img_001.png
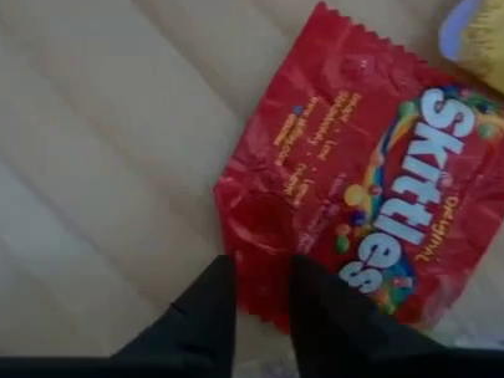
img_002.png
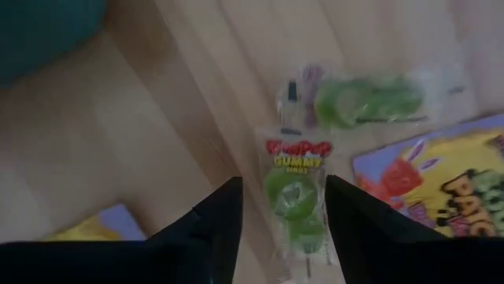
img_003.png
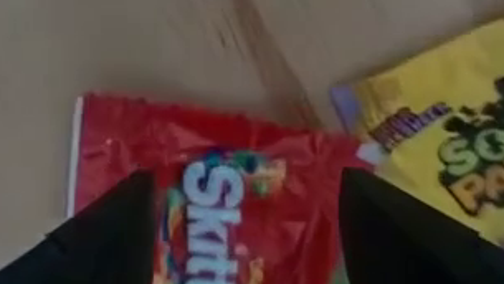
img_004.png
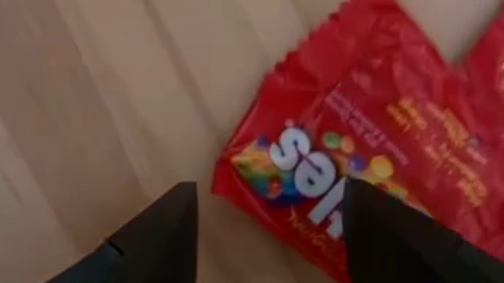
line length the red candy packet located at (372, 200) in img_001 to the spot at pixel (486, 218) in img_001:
3.2 cm
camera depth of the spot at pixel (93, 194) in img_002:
11.8 cm
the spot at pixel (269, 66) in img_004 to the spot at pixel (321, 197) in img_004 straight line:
3.8 cm
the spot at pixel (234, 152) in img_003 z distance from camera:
13.1 cm
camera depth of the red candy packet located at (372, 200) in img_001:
10.9 cm
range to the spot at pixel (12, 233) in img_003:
13.8 cm
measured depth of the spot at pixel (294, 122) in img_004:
12.3 cm
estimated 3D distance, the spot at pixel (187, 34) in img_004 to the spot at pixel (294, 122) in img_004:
3.8 cm
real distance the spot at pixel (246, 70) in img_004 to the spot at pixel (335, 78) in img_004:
2.4 cm
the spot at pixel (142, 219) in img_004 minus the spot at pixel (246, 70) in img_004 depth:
-4.6 cm
